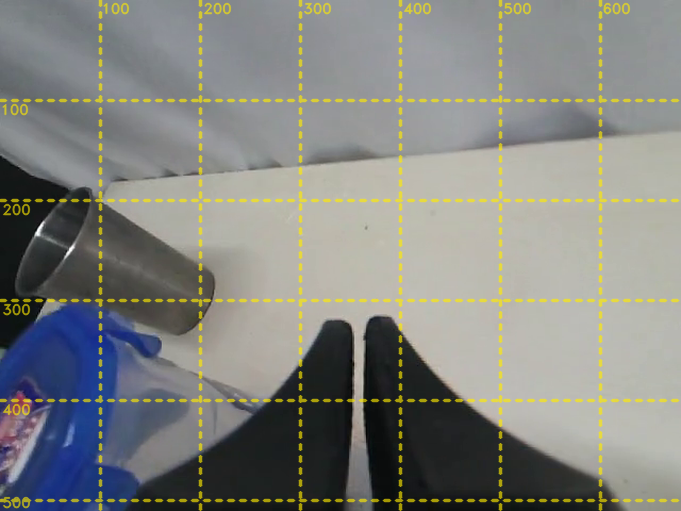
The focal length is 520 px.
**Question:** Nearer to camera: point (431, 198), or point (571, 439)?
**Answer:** point (571, 439)

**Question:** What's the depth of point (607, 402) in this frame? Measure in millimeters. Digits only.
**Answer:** 224

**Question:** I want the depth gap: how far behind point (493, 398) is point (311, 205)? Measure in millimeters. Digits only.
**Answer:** 164

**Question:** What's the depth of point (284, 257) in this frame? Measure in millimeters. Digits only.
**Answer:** 408

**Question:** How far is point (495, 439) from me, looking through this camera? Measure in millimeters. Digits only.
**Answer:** 68

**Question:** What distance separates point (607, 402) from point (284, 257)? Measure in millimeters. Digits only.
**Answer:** 247

